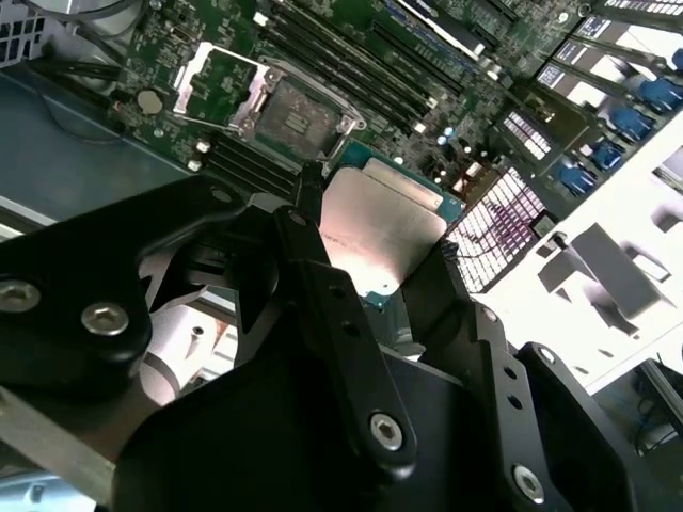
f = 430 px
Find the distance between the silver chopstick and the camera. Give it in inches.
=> No silver chopstick in view, so I can't say.
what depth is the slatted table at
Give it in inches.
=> The camera can't see the slatted table from here.
